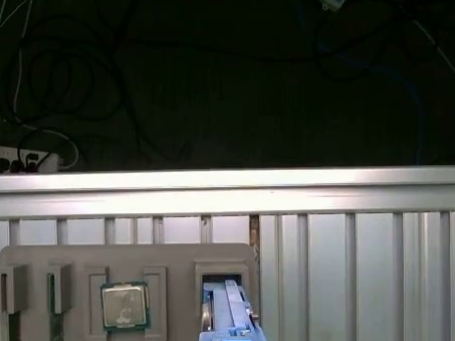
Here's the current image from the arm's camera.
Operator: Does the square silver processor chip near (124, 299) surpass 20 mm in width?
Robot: yes
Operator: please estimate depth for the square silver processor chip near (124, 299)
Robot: about 0.310 m
